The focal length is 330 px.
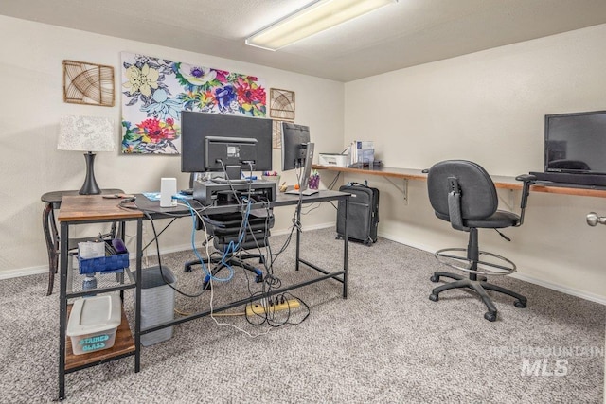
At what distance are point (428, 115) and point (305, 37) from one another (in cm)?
176

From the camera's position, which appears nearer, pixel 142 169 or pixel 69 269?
pixel 69 269

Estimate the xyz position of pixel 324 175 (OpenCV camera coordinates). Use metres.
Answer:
(0.31, -0.38, 4.85)

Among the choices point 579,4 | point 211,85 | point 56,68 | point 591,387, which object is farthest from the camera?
point 211,85

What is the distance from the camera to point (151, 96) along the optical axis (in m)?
3.30

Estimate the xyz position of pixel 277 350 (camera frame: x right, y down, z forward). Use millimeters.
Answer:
(-142, 839, 1888)

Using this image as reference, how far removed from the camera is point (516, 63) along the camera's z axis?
302 centimetres

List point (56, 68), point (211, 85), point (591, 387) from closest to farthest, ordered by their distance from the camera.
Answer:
point (591, 387) → point (56, 68) → point (211, 85)

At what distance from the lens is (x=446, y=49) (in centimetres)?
323

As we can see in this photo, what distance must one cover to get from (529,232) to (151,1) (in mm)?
3539

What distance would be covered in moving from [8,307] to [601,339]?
387cm

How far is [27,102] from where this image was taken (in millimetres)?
2785

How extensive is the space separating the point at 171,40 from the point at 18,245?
226 cm

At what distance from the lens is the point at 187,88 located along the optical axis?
3492 millimetres

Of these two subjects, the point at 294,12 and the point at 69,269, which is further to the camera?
the point at 294,12

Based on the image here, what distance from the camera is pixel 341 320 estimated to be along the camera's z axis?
2.24 m

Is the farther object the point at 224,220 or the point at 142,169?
the point at 142,169

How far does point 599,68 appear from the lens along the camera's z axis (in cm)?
256

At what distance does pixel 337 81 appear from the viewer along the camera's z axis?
15.6 feet

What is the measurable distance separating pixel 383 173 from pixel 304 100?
1.66m

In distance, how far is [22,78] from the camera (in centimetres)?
275

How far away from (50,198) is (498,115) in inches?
153

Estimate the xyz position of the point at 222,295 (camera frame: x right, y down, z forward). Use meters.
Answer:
(-0.62, 0.72, 2.57)
